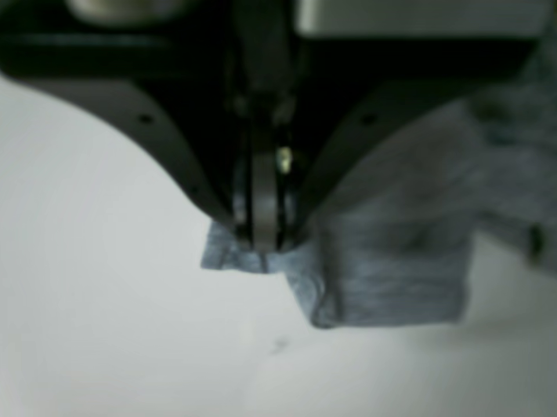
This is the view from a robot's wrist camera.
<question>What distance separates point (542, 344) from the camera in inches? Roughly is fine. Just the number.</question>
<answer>8</answer>
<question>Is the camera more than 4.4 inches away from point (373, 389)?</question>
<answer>yes</answer>
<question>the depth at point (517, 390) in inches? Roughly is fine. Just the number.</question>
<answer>8</answer>
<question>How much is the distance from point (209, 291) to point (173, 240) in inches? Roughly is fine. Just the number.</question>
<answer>1</answer>
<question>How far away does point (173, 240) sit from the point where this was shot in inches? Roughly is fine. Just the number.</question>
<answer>5</answer>
